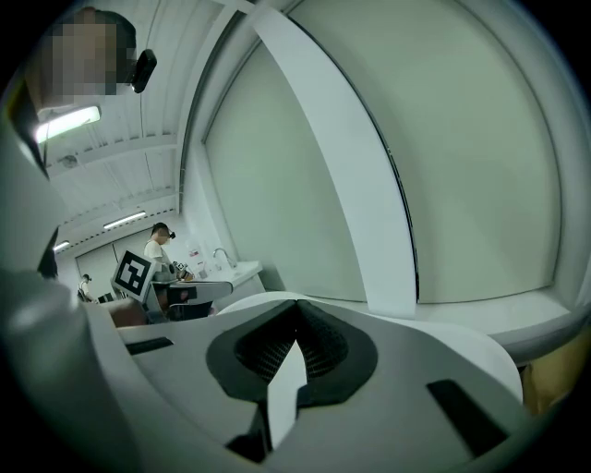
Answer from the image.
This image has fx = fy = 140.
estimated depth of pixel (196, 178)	171.8 cm
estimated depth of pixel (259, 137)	91.2 cm
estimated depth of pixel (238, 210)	143.8 cm
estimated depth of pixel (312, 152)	69.7 cm
